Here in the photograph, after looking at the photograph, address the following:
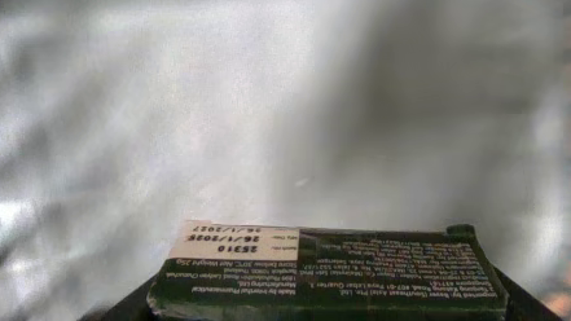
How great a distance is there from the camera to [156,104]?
0.223 m

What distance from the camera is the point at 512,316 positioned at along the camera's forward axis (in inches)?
2.75

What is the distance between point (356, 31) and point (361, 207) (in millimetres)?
105

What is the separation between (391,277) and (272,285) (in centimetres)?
2.2

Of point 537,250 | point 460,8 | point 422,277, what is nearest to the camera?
point 422,277

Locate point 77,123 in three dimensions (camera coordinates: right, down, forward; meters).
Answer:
(-0.103, -0.019, 0.216)

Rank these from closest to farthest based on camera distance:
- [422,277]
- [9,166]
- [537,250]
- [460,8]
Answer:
[422,277]
[9,166]
[460,8]
[537,250]

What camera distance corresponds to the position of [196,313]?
7.3 centimetres

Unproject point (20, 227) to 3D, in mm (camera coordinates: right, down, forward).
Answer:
(-129, 32, 216)

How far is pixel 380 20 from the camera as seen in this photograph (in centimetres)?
24.0

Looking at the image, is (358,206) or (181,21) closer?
(181,21)

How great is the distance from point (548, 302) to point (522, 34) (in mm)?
188

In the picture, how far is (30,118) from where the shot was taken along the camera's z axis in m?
0.211

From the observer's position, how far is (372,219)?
0.257m

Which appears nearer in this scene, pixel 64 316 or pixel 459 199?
pixel 64 316

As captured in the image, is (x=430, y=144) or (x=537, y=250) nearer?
(x=430, y=144)

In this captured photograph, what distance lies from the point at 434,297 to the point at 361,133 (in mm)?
181

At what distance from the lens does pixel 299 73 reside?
0.774 feet

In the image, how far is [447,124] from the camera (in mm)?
259

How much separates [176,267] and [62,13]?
17.7 cm

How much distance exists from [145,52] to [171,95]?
2.5 cm

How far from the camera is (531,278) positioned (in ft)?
0.937

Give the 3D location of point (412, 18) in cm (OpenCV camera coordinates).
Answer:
(7.6, -8.5, 24.4)
